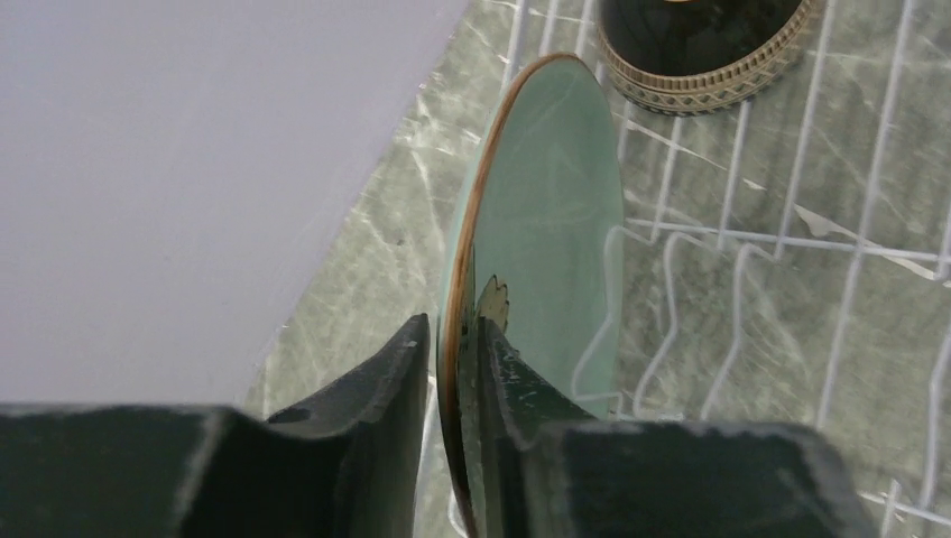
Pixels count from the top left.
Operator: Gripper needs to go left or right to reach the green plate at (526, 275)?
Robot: right
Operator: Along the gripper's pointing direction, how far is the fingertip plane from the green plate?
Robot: 26 mm
